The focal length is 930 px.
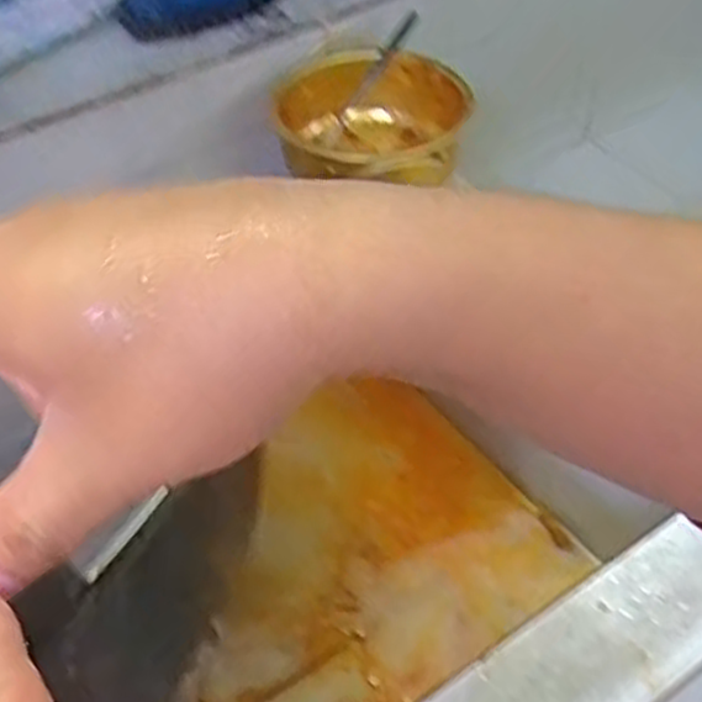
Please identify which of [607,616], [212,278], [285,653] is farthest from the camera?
[285,653]

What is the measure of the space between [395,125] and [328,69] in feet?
0.266

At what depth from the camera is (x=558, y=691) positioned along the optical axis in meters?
0.519

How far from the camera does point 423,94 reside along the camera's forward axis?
84.9 centimetres

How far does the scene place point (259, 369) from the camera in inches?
7.89

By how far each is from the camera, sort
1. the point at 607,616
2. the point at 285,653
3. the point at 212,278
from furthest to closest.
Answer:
the point at 285,653 > the point at 607,616 > the point at 212,278

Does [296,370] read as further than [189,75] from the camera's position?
No

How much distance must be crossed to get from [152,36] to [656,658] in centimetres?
63.9

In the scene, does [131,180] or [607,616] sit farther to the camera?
[131,180]

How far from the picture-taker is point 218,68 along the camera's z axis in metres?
0.810

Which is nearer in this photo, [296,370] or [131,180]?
[296,370]

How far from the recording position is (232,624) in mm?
757

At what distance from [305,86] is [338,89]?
0.030 meters

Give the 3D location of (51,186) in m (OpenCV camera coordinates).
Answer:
(-0.238, -0.130, 0.763)

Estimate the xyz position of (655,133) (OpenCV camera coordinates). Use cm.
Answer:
(38.3, -27.3, 117.4)

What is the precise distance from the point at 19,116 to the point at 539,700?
0.578 meters

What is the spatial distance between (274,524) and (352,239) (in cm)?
64.2

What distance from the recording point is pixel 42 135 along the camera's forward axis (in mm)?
753

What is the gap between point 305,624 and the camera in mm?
766

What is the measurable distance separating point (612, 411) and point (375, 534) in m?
0.622

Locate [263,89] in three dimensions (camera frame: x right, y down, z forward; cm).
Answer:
(-7.5, -22.4, 82.0)

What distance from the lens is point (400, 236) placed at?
0.202 metres

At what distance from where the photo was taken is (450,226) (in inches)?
8.09
